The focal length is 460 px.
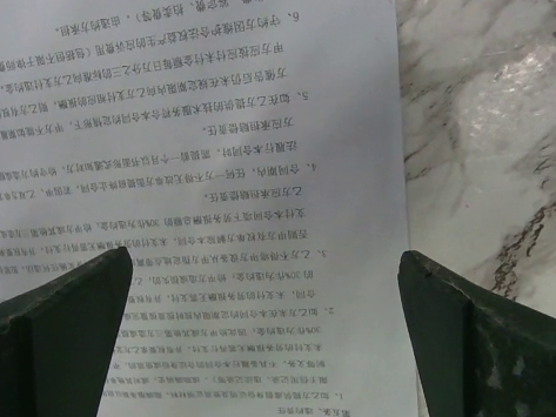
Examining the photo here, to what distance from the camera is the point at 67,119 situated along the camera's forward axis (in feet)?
0.605

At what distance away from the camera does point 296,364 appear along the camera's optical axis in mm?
204

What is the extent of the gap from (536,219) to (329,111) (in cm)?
8.4

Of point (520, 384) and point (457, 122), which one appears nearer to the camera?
point (520, 384)

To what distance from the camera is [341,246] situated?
7.13 inches

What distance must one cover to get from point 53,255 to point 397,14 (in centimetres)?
17.4

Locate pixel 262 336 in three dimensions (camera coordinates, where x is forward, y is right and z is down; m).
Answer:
(0.202, -0.007, 0.056)

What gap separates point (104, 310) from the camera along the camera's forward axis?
0.129m

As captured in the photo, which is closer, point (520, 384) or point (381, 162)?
point (520, 384)

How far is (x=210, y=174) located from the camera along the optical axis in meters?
0.181

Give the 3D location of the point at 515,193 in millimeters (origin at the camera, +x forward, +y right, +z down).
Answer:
(163, 85, -5)

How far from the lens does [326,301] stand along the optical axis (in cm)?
19.0

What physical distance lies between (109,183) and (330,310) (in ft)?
0.346

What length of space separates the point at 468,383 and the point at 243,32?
0.424ft

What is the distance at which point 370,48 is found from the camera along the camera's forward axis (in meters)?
0.155

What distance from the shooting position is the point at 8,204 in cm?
20.3

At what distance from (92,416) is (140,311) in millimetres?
88

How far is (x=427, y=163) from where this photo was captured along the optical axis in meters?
0.165

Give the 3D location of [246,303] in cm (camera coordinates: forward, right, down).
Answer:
(19.7, -1.4, 4.1)

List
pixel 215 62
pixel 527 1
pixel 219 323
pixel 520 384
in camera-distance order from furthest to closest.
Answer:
pixel 219 323 > pixel 215 62 > pixel 527 1 > pixel 520 384

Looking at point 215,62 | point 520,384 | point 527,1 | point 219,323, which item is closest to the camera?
point 520,384

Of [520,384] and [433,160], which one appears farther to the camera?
[433,160]
